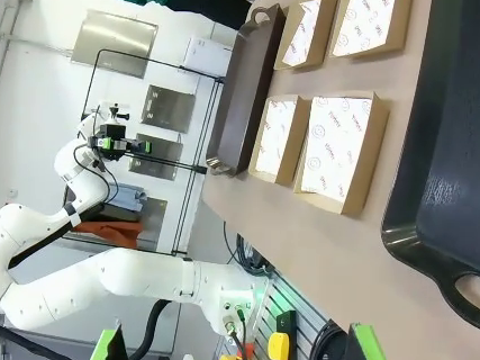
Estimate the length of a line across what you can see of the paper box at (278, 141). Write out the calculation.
Physical size ≈ 15.0 cm
Endpoints: (268, 182), (291, 96)
Size in the image = √((291 - 268)² + (182 - 96)²) = 89 px
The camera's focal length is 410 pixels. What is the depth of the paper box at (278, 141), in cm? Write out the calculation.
Depth = focal length · physical size / size in the image = 410 · 15.0 / 89 = 69.1 cm
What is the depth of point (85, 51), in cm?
371.2
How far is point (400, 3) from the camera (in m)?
0.413
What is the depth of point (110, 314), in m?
4.510
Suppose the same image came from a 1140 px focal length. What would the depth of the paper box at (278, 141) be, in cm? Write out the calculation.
Depth = focal length · physical size / size in the image = 1140 · 15.0 / 89 = 192.1 cm
